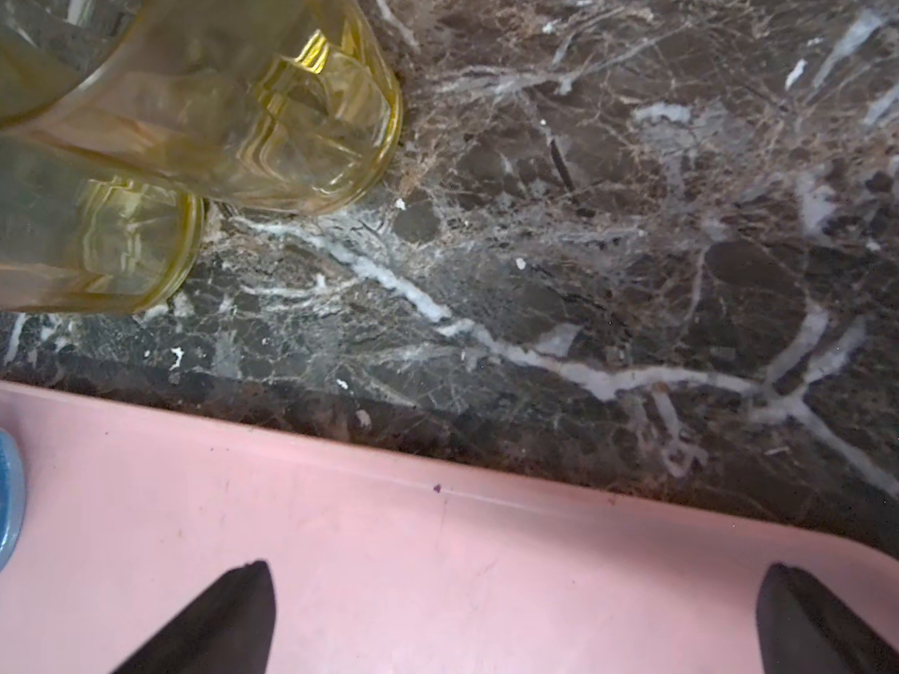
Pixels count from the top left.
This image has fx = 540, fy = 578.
> What direction, left or right, puts the gripper in line with the short yellow faceted tumbler near (135, 21)?
A. left B. right
A
> how far is the short yellow faceted tumbler near (135, 21) in front of gripper along the direction its pointing
A. 0.040 meters B. 0.025 meters
A
